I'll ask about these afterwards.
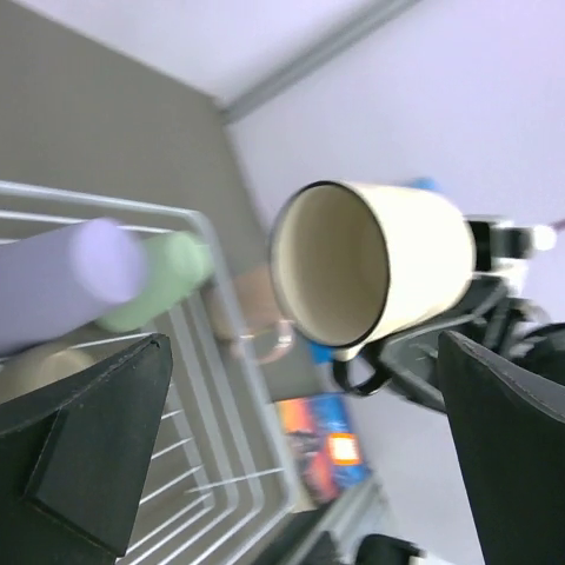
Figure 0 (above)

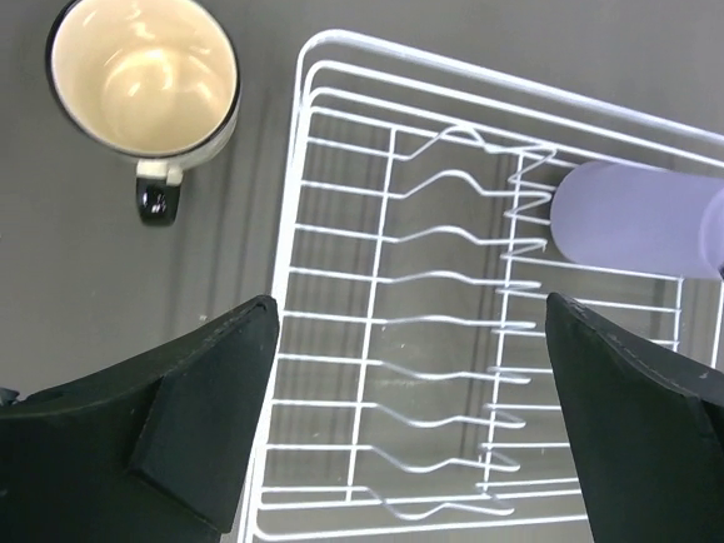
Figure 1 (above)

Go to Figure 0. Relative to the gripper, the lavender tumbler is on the left.
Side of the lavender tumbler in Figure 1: right.
